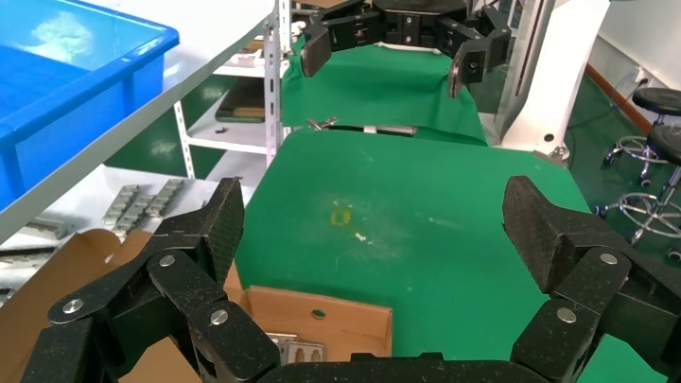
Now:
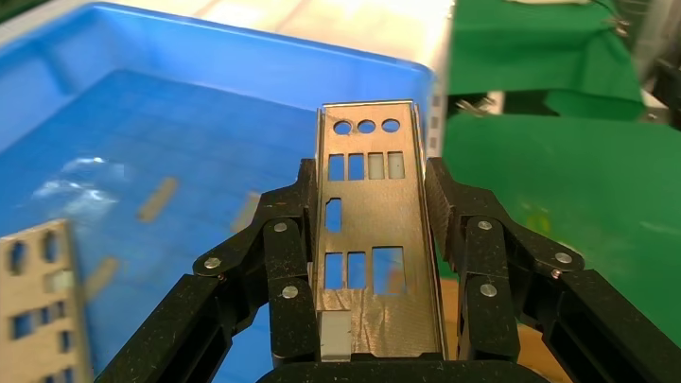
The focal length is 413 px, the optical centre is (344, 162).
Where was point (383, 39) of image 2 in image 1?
[189, 30]
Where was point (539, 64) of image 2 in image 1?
[402, 103]
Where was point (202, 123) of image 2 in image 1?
out of view
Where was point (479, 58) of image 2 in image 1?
[349, 93]
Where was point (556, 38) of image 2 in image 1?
[414, 80]
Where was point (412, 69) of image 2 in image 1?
[158, 29]
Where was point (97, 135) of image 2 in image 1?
out of view
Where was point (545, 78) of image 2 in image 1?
[407, 115]
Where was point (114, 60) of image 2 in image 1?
out of view
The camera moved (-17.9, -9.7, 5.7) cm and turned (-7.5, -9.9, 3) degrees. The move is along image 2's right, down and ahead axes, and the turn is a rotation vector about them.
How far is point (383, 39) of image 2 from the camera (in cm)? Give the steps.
Match in image 1: (189, 30)
Lens distortion: small
Without the rotation = (189, 30) rotated by (7.5, 9.9, -3) degrees = (253, -17)
Shift in x = 253 - 383 = -130 px
Pixels from centre = 253 - 344 = -91 px
Depth = (focal length * move right - pixels from centre * move ahead) / shift = (413 * (-17.9) - (-91) * 5.7) / (-130) = (-7392.7 - (-518.7)) / (-130) = -6874 / (-130) = 52.9 cm
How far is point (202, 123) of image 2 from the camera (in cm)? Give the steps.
Match in image 1: out of view, so can't triangulate
Depth by eye ≈ 38.0 cm
